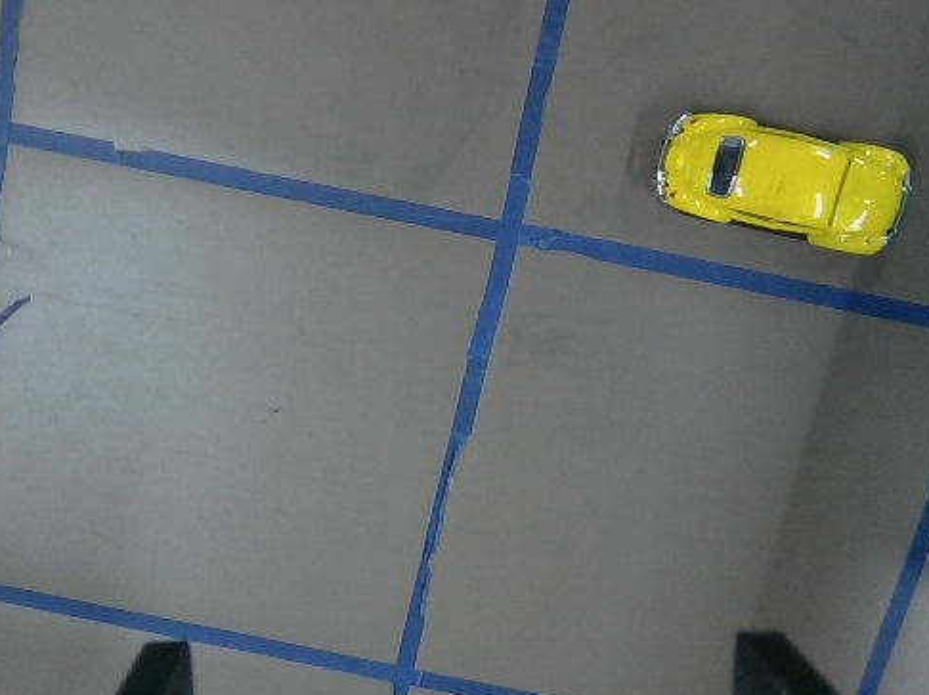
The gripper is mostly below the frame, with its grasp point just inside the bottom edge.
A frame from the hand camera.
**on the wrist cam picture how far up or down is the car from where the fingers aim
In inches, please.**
up: 3.9 inches

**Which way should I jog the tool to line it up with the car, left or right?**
right

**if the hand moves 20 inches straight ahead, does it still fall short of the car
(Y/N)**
N

